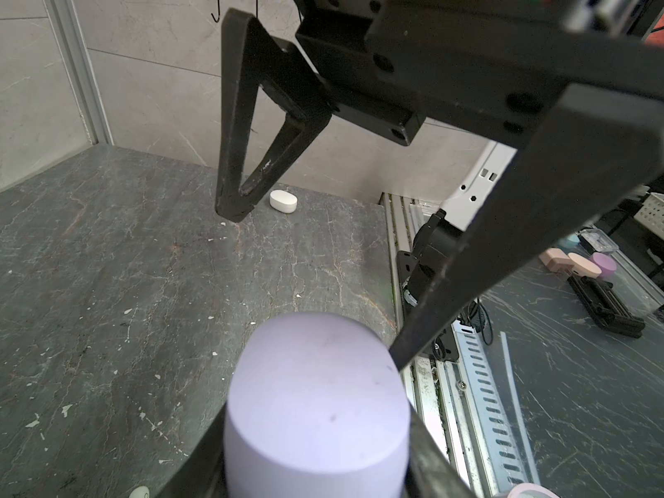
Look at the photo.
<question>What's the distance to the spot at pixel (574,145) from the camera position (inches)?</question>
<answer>2.1 inches</answer>
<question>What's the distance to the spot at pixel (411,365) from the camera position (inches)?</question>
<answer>15.6 inches</answer>
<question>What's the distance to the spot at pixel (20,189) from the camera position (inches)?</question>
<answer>18.5 inches</answer>
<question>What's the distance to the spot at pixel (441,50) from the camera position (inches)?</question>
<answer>2.6 inches</answer>
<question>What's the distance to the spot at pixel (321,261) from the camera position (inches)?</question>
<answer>19.5 inches</answer>
